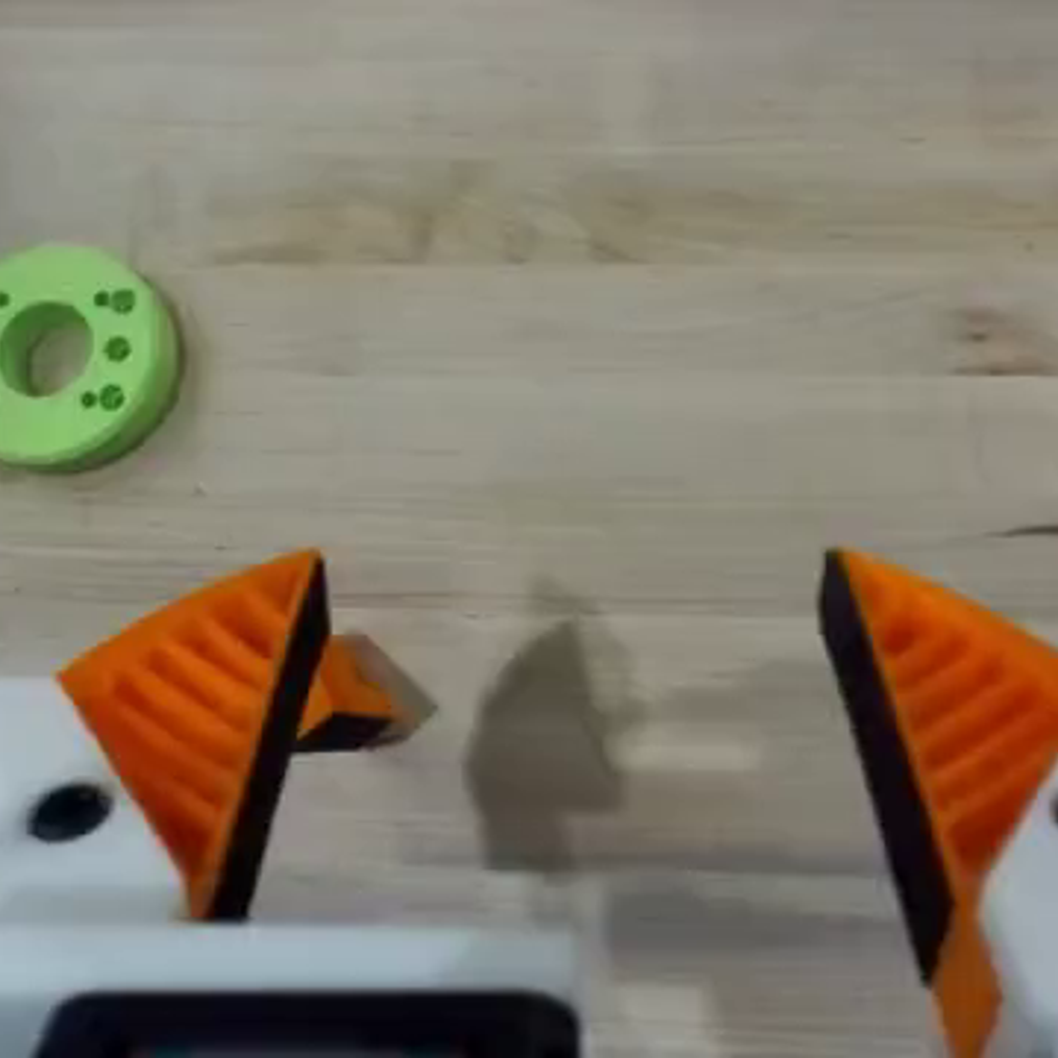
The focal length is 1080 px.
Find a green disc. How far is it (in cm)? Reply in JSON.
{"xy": [57, 289], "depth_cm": 41.2}
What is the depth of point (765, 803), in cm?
37.5
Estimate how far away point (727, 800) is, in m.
0.376
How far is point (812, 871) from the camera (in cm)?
37.0
